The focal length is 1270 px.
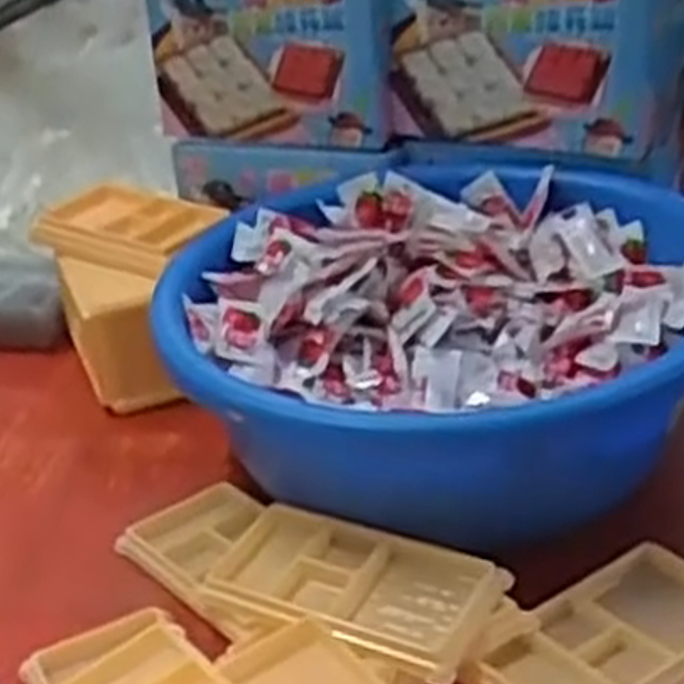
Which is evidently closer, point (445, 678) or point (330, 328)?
point (445, 678)

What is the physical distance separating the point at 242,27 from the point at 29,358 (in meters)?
0.28

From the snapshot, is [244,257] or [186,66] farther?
[186,66]

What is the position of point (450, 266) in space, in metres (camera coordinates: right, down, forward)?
(0.065, -0.046, 0.779)

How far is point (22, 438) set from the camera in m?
0.81

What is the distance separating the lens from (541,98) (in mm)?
809

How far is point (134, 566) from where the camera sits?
2.273 ft

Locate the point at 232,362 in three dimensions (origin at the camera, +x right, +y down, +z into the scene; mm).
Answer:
(-61, 11, 704)

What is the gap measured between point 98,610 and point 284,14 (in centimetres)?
39.2

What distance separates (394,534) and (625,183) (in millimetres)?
288

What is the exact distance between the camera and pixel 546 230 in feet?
2.66

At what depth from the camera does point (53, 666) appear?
61.8 cm

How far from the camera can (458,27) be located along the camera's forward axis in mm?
807

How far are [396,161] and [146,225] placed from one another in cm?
17.4

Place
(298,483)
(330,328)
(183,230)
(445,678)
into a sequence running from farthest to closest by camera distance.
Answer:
(183,230) > (330,328) > (298,483) > (445,678)

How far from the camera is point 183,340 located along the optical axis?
689 millimetres

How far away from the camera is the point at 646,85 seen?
2.614 ft

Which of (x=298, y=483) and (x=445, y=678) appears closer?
(x=445, y=678)

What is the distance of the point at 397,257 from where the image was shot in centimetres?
79.5

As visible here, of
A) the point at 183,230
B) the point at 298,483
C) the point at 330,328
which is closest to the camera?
the point at 298,483

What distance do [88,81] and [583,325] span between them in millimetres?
645

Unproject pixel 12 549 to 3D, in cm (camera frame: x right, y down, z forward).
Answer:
(-19.3, 12.2, 73.1)

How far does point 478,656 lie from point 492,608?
1.02 inches
